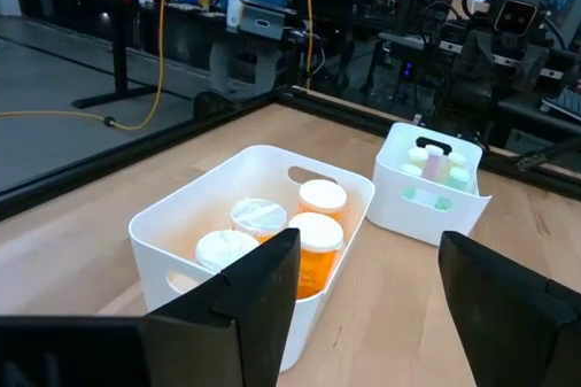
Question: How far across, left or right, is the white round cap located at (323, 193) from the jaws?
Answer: Just about 25 millimeters to the left.

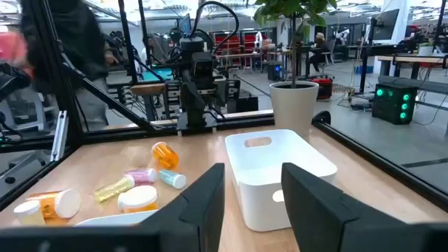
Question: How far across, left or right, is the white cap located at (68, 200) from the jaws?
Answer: Just about 285 millimeters to the left.

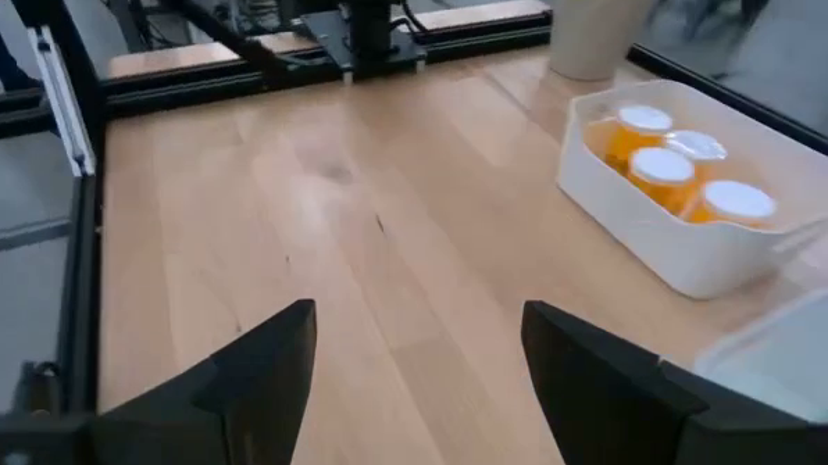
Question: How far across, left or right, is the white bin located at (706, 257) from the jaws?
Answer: Just about 221 millimeters to the right.

